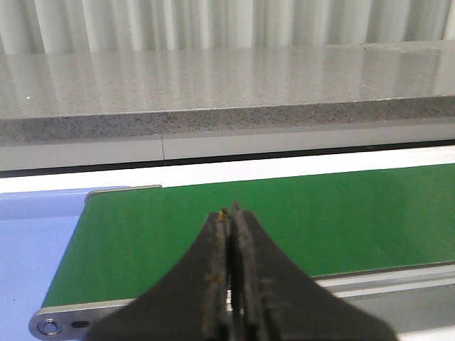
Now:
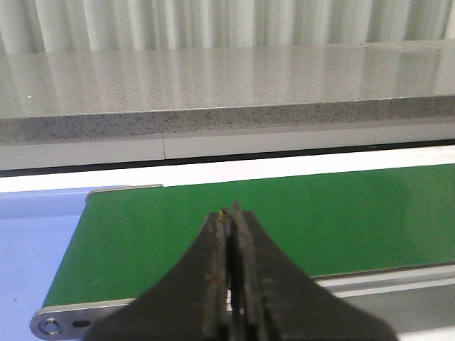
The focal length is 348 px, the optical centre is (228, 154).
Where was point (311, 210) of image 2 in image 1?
[311, 210]
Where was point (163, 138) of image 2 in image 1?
[162, 139]
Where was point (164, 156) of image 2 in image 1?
[163, 157]
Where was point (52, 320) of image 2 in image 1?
[51, 320]
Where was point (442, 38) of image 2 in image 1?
[441, 38]
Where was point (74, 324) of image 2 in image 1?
[72, 324]
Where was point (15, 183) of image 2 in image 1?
[14, 184]
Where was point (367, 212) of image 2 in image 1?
[367, 212]
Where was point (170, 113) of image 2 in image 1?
[169, 114]
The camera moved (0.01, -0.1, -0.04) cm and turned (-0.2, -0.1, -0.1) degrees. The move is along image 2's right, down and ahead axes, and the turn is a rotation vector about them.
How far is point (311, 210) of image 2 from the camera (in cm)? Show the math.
Match in image 1: (311, 210)
Lens distortion: small
Corrected for the turn = (311, 210) rotated by (0.2, 0.1, 0.1) degrees = (311, 209)
Shift in y = 209 - 210 = -1 px, too small to triangulate
Depth ≈ 33.5 cm
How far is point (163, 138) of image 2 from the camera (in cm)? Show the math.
Match in image 1: (162, 139)
Lens distortion: small
Corrected for the turn = (162, 139) rotated by (0.2, 0.1, 0.1) degrees = (163, 138)
Shift in x = 163 - 163 = 0 px, too small to triangulate
Depth ≈ 55.1 cm
